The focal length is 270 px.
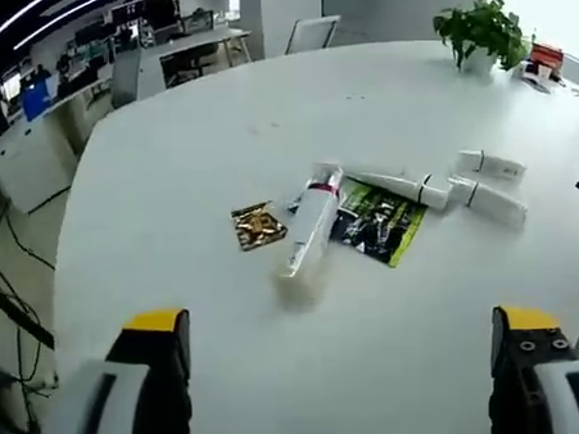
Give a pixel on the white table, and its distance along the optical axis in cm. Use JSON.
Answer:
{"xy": [247, 383], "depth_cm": 20.9}

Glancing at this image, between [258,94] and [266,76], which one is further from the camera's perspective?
[266,76]

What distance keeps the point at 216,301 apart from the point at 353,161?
284mm

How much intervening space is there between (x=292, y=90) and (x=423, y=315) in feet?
2.01

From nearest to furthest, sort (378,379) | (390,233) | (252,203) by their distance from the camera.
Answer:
(378,379)
(390,233)
(252,203)

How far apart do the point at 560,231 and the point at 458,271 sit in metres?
0.20

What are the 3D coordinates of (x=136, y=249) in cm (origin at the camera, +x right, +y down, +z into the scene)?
(-21.6, 5.0, 33.5)

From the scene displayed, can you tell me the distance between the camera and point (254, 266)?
0.977 ft

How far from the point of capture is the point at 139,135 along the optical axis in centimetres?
59.5

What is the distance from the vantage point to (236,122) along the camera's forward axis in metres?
0.55

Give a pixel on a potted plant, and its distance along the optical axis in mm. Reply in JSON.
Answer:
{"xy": [482, 28], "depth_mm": 563}

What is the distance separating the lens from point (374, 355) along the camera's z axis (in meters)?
0.21

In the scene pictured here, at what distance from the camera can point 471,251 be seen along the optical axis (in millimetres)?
261

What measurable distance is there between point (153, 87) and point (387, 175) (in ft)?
7.02

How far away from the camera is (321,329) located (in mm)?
237

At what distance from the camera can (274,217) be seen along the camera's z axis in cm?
34.2

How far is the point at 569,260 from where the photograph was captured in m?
0.20

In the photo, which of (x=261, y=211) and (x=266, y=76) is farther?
(x=266, y=76)

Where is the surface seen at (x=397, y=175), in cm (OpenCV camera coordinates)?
(13.9, -5.3, 32.8)
